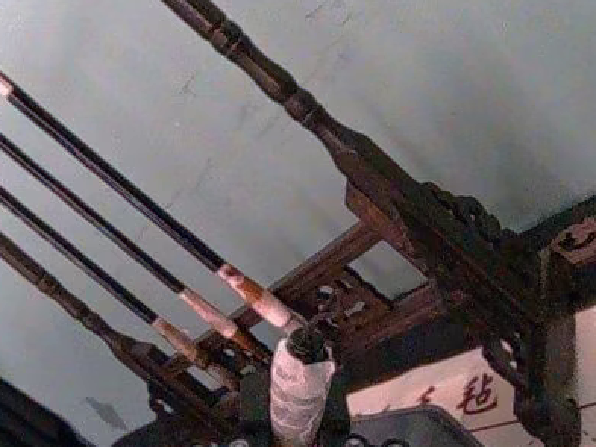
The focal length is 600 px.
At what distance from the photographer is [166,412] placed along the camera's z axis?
0.413 metres

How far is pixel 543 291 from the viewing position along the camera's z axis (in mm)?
278

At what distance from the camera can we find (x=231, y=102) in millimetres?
399

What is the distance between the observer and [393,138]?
37.0 centimetres

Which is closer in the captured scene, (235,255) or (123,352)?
(123,352)

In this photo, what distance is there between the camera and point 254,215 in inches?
18.26

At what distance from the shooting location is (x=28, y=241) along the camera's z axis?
2.069 ft

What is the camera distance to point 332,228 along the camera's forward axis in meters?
0.442

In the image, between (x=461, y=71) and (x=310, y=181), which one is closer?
(x=461, y=71)

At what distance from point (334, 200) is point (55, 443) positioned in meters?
0.768

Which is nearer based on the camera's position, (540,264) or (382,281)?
(540,264)

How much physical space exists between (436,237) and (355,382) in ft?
0.619

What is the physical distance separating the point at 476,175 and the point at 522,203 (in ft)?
0.107

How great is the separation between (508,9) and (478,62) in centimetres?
3.2

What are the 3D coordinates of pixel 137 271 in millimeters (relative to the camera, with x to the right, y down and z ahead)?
(-157, 47, 578)

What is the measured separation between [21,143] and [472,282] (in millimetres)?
420

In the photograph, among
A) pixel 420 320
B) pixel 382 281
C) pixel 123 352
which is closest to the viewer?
pixel 420 320

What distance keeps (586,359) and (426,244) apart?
8.6 centimetres

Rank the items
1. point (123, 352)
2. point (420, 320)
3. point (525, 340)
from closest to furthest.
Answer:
point (525, 340) < point (420, 320) < point (123, 352)

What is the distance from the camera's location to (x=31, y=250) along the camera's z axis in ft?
2.108

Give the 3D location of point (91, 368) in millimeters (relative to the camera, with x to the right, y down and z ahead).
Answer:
(-274, 193, 783)

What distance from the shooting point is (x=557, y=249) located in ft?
1.064

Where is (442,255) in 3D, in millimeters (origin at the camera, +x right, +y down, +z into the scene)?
(59, 13, 248)
